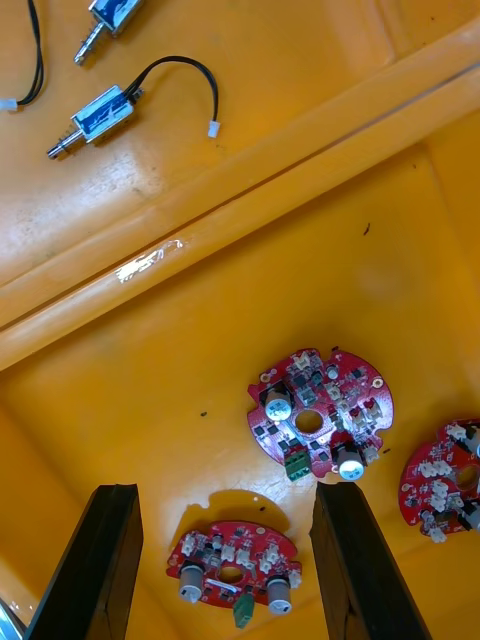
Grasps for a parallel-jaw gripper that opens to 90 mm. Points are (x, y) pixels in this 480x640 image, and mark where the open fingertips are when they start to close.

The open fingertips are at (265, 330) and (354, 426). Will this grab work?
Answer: No

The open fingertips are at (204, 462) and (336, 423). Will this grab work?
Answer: No

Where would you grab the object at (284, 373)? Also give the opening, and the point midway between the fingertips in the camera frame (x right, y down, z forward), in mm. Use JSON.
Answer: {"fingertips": [[275, 458], [377, 462]], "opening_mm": 70, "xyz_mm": [65, 101, 262]}

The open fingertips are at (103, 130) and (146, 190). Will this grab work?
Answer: No

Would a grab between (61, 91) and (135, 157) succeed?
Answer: Yes

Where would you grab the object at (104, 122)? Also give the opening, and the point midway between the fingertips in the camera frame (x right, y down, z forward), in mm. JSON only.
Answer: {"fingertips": [[88, 83], [131, 147]], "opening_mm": 38, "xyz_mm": [-64, -104, 209]}

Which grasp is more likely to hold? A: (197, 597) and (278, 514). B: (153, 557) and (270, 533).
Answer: A

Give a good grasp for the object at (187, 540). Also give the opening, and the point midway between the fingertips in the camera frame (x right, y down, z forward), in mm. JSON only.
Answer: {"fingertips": [[177, 585], [259, 501]], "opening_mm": 90, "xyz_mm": [-9, 164, 273]}

